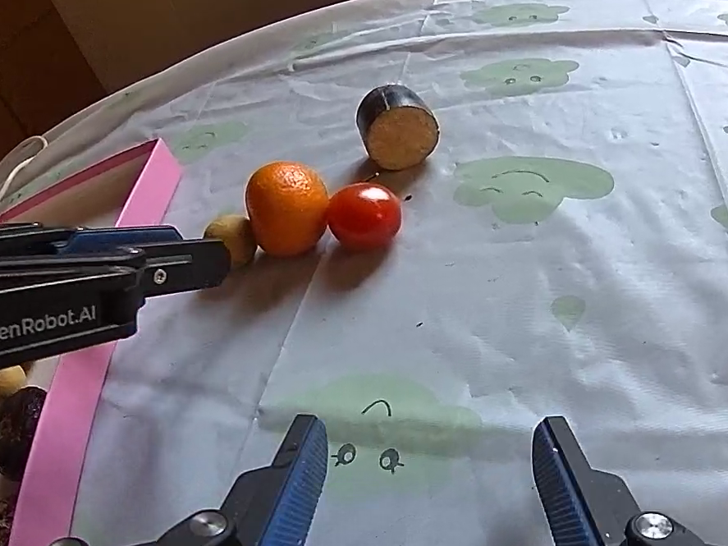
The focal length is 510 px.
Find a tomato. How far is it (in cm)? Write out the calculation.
Location: (360, 212)
Edge pixels: (327, 216), (400, 216)
Span in pixels = 400 - 327 = 73 px
Physical span ≈ 3.0 cm
Distance from the camera = focal length * physical span / span in pixels = 510 * 3.0 / 73 = 21.0 cm
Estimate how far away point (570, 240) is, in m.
0.184
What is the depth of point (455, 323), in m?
0.173
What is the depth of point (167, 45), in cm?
129.8
